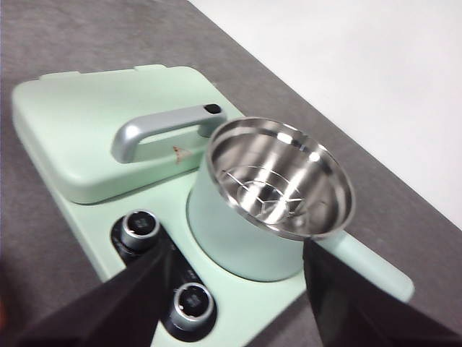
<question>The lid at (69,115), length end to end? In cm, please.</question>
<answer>24.6</answer>
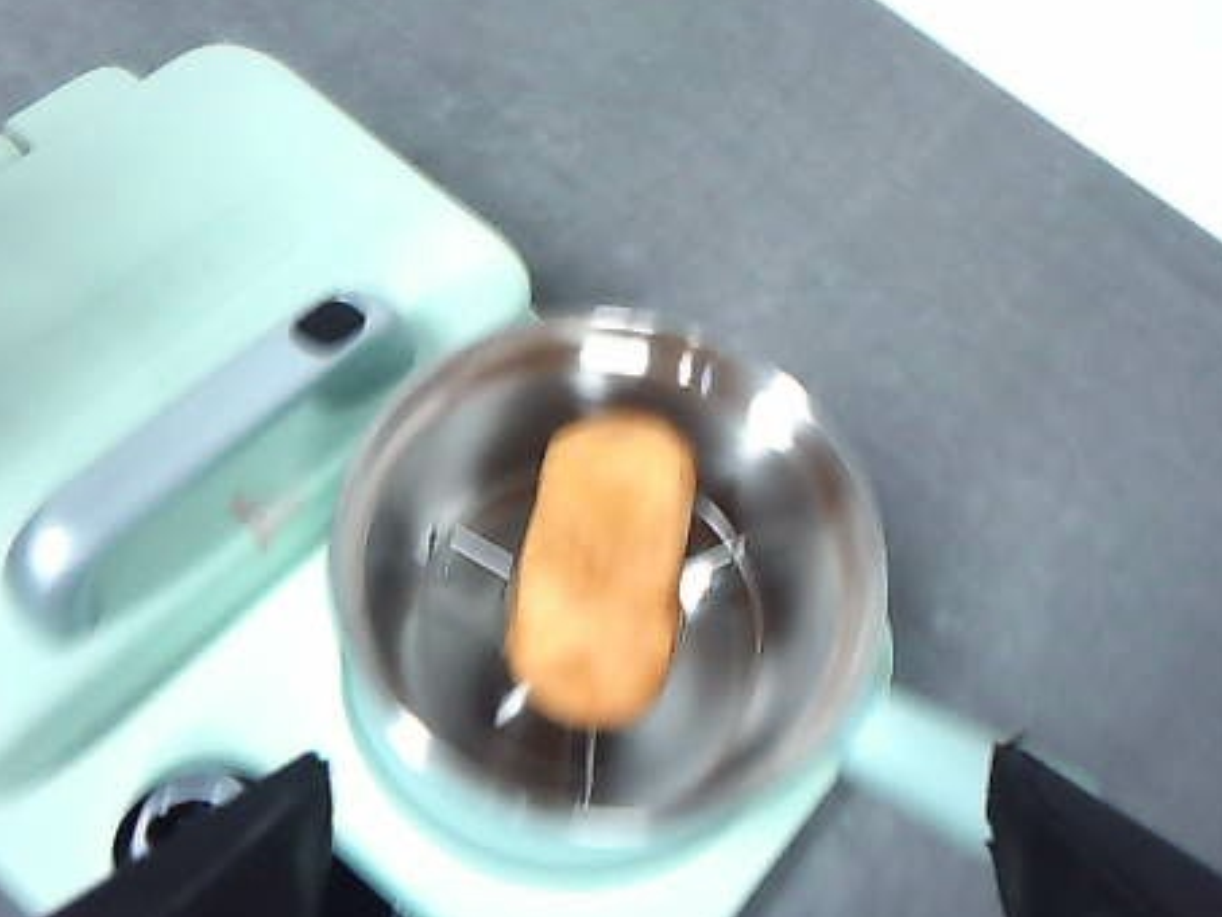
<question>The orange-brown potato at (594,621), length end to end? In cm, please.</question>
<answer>9.4</answer>
